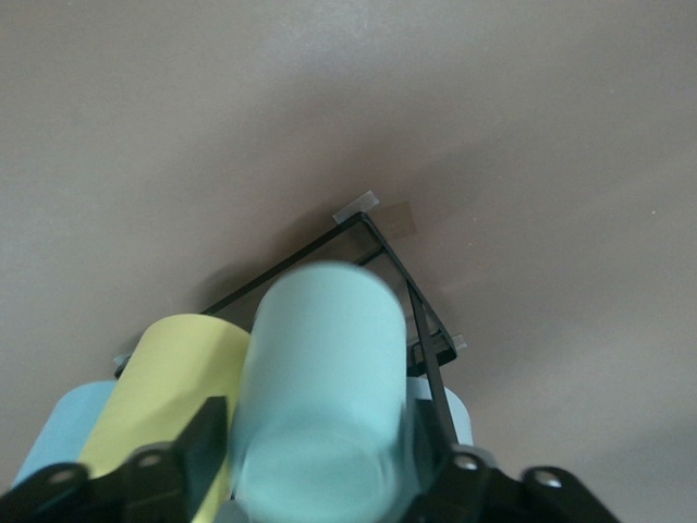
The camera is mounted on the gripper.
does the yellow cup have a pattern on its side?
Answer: no, it looks plain
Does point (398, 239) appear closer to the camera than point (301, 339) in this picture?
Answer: no
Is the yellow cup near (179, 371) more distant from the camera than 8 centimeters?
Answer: yes
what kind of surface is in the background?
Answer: a plain, greyish-beige surface
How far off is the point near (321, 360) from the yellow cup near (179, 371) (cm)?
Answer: 8.7 centimeters
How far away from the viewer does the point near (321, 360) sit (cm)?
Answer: 14.0 centimeters
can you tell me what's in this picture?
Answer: a few pastel cups in blue, yellow and mint sit by a black wire rack, with dark gripper fingers at the bottom edge.
